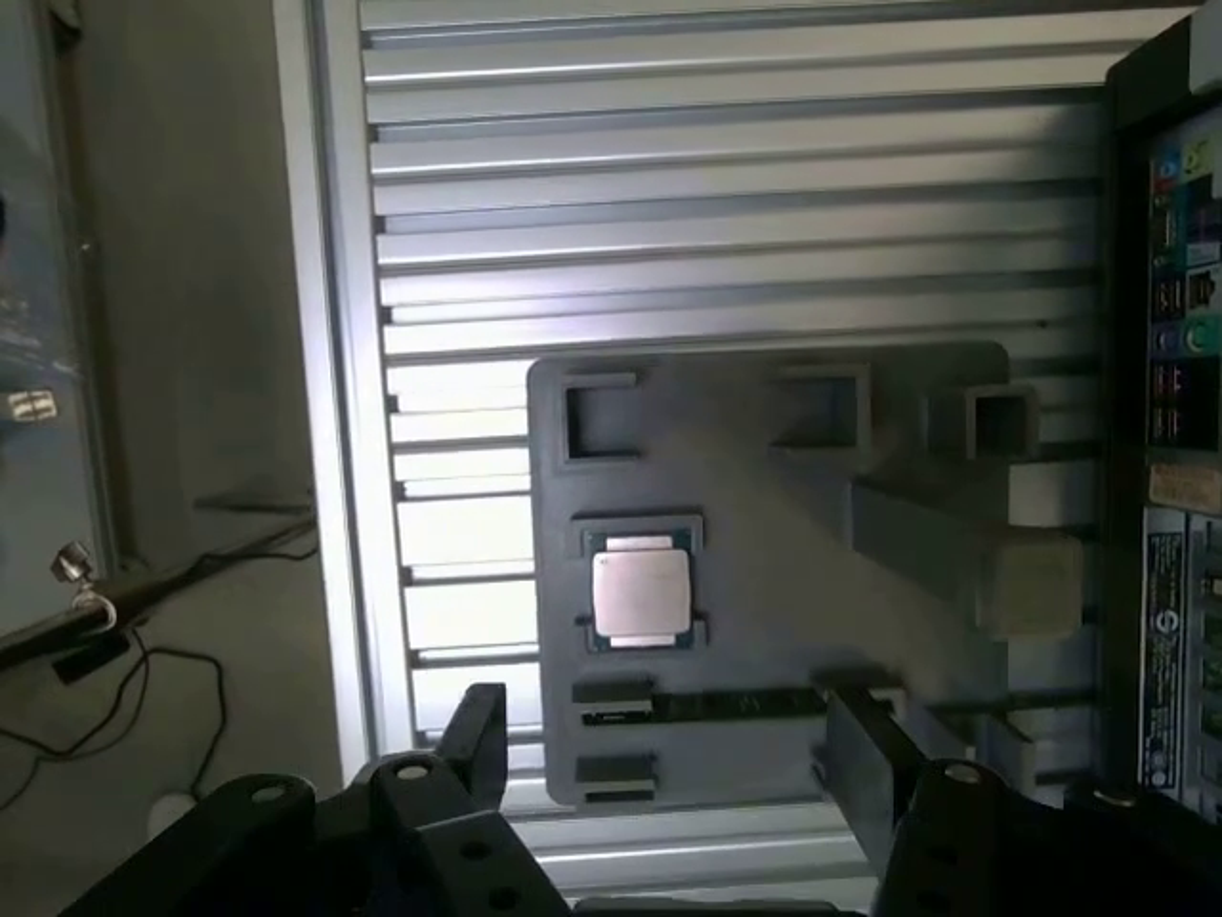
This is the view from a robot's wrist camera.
lens-to-cpu distance: 32.0 cm
the cpu width estimate: 4.2 cm
